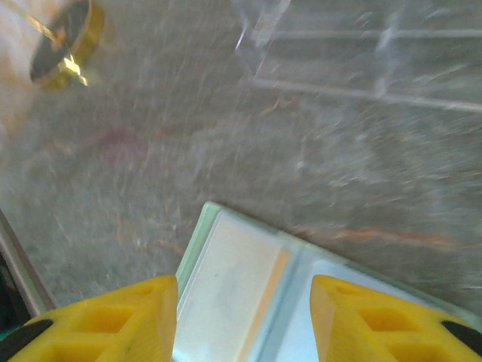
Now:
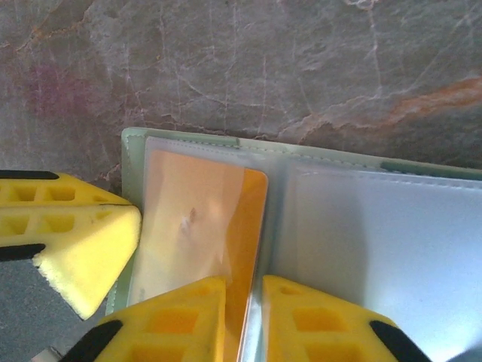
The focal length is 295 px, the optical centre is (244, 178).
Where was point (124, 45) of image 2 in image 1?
[211, 159]
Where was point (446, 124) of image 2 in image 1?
[354, 245]
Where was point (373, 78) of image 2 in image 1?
[330, 216]
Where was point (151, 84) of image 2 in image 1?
[220, 184]
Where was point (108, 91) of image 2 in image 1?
[193, 178]
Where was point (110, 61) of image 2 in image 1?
[200, 163]
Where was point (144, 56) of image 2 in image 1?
[221, 168]
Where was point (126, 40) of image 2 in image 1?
[213, 156]
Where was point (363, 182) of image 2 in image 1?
[314, 261]
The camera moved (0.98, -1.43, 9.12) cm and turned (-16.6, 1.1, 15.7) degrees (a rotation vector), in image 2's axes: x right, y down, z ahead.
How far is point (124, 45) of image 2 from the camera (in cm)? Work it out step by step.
Same point in image 1: (211, 159)
Lens distortion: small
Without the rotation = (211, 159) rotated by (16.6, -1.1, -15.7) degrees = (187, 81)
Disparity in x = 187 − 124 = 63 px
Pixels from centre = 187 − 244 = -57 px
Depth = (focal length × move right − pixels from centre × move ahead) / disparity = (295 × 0.98 − (-57) × 9.12) / 63 = (289.1 − (-519.84)) / 63 = 808.94 / 63 = 12.8 cm
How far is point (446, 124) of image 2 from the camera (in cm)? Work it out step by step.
Same point in image 1: (354, 245)
Lens distortion: small
Without the rotation = (354, 245) rotated by (16.6, -1.1, -15.7) degrees = (349, 128)
Disparity in x = 349 − 446 = -97 px
Pixels from centre = 349 − 244 = 105 px
Depth = (focal length × move right − pixels from centre × move ahead) / disparity = (295 × 0.98 − 105 × 9.12) / (-97) = (289.1 − 957.6) / (-97) = -668.5 / (-97) = 6.9 cm
